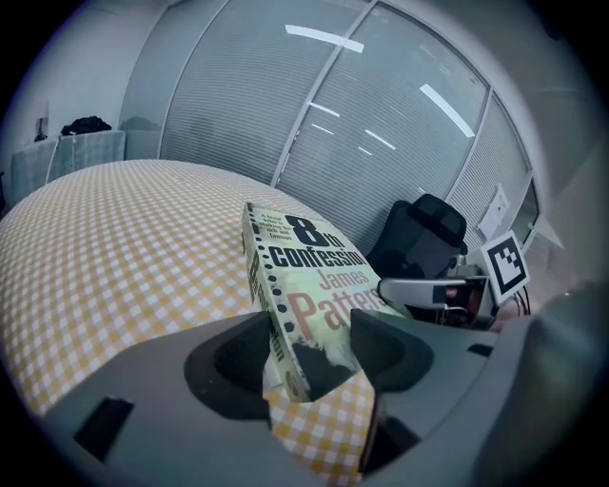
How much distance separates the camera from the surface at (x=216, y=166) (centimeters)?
81.6 cm

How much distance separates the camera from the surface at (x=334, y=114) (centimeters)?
63.9 cm

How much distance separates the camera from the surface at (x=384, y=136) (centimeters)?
65.9 cm

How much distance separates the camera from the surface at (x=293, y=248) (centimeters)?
17.4 cm

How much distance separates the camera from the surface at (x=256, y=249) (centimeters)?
14.5 cm

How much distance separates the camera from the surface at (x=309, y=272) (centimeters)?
15.2 cm

